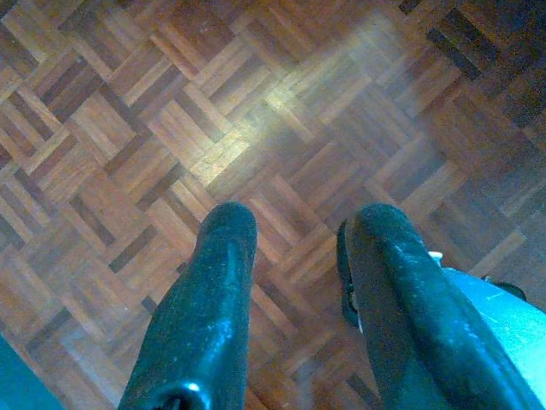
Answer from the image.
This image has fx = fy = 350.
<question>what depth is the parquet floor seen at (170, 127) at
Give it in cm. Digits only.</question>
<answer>68.2</answer>
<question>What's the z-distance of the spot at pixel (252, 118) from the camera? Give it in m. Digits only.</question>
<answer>0.667</answer>
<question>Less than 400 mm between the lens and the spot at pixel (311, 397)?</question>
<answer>No</answer>
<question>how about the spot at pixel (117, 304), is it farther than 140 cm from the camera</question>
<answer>No</answer>
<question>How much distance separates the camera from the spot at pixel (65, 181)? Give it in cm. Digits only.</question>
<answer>70.2</answer>
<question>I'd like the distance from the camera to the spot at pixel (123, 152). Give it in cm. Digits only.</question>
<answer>69.1</answer>
